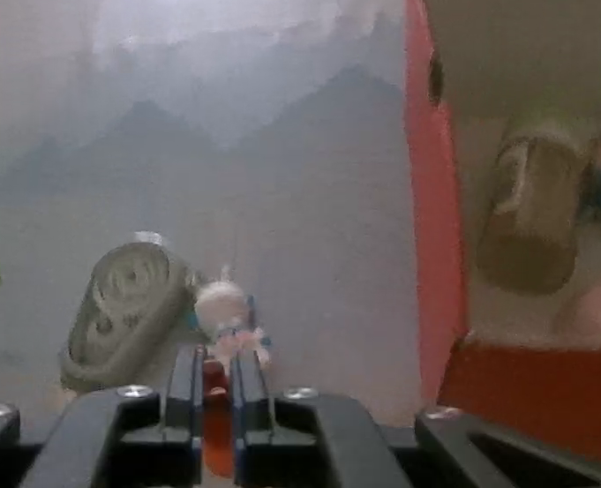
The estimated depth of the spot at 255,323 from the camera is 0.295m.
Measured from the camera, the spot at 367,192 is 0.337m away.
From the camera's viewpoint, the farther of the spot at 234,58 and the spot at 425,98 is the spot at 234,58.
